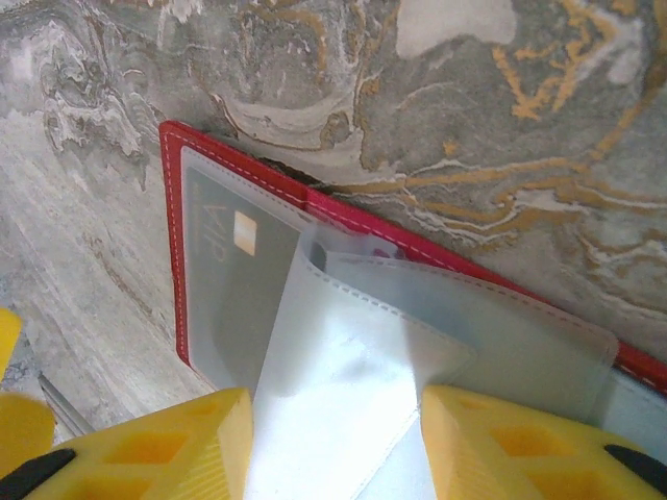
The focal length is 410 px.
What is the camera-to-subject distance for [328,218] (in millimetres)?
97

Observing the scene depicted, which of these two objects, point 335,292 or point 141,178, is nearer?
point 335,292

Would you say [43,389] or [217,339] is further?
[43,389]

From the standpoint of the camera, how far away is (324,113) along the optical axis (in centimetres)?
9.2

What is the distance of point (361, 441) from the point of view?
0.105 m

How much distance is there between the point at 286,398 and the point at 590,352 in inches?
2.93

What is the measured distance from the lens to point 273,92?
0.100 meters

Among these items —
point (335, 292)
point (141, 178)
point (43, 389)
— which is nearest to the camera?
point (335, 292)

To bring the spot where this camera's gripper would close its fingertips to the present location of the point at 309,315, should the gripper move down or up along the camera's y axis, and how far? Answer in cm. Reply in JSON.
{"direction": "up", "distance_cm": 2.0}

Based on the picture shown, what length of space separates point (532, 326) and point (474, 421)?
20mm

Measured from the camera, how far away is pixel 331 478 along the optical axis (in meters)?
0.114

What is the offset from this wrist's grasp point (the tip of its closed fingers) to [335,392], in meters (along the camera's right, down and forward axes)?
(-0.001, 0.000, 0.009)

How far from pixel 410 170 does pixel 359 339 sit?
39 millimetres

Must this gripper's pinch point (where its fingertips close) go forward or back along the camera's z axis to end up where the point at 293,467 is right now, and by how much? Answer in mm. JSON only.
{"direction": "forward", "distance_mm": 25}

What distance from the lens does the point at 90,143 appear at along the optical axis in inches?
7.13

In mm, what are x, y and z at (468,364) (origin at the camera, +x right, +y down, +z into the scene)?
(28, 24, 84)

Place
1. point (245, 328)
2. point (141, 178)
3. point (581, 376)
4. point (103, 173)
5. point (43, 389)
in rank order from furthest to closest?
point (43, 389)
point (103, 173)
point (141, 178)
point (245, 328)
point (581, 376)

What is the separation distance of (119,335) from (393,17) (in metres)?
0.241

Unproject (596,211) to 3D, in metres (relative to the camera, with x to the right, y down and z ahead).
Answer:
(0.041, -0.006, 0.064)

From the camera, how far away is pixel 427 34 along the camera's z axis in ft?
0.235

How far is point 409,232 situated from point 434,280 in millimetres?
12

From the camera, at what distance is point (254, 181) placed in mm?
105

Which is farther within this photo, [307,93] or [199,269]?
[199,269]

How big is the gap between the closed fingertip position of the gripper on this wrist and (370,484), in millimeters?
35

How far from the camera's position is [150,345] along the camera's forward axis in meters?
0.215

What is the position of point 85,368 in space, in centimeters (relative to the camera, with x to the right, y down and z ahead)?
(-20.6, 9.8, 33.4)

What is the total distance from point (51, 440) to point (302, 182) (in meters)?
0.096
